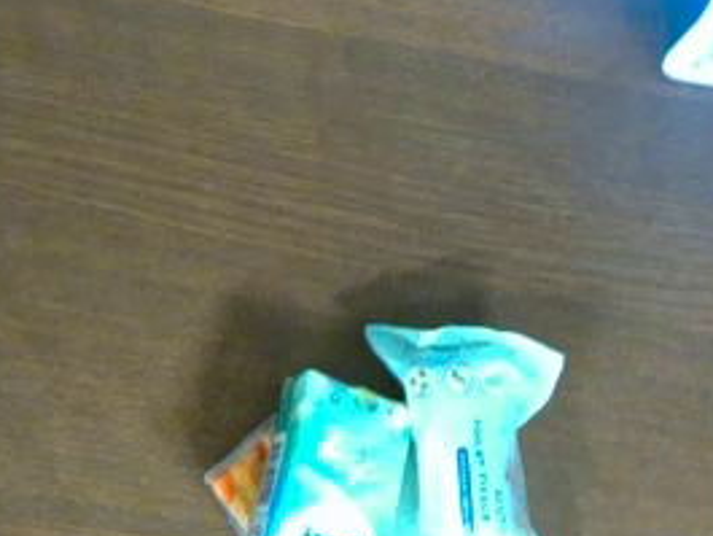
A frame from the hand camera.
The estimated depth of the spot at (302, 276) from the camera is 0.397 meters.
In the real scene, the spot at (87, 437) and the spot at (302, 276) are separated by 0.120 meters, point to point.
The distance between the lens and the spot at (87, 437) is 0.370 meters.
The distance between the lens and the spot at (114, 251) is 0.384 meters.
